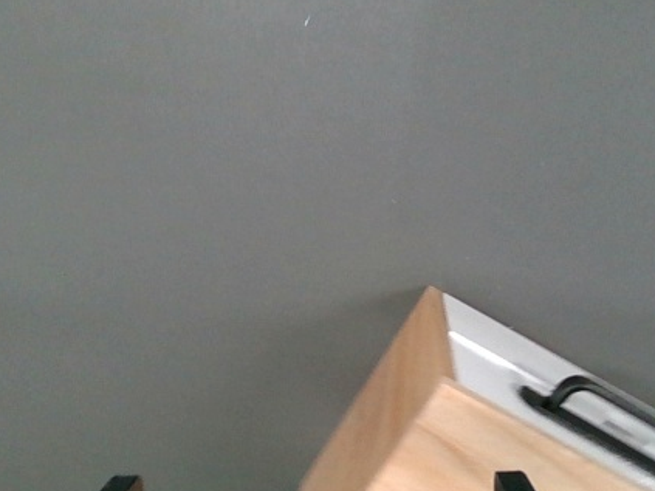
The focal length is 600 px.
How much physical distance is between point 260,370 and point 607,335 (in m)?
0.336

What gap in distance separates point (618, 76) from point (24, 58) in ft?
1.693

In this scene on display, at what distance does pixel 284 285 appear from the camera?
1.883ft

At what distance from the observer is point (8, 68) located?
55.9 cm

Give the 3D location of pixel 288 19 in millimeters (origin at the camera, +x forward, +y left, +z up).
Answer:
(520, 32, 190)

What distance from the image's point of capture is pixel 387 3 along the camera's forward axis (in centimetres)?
50.8

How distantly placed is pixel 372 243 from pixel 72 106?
0.978 ft

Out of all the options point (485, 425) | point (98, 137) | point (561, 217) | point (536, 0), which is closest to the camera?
point (485, 425)

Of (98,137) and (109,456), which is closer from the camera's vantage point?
(98,137)

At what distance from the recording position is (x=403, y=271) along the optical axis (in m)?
0.557

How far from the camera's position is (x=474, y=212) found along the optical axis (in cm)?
53.7

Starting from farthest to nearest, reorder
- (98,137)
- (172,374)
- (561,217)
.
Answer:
(172,374) > (98,137) > (561,217)

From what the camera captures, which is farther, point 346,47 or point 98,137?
point 98,137

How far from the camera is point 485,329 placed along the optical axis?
1.634 ft

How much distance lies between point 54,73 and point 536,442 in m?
0.501

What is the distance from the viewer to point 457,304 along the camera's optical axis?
0.534 m

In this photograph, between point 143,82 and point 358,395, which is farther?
point 358,395

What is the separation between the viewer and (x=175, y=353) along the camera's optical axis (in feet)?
1.982

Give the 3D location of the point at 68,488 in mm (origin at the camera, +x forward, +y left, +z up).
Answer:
(657, 285, -269)

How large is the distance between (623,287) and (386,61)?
29.5 cm

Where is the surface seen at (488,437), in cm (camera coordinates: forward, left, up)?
(35.3, -9.8, -11.7)

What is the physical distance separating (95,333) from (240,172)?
0.739 ft

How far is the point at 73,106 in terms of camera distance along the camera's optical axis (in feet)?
1.836
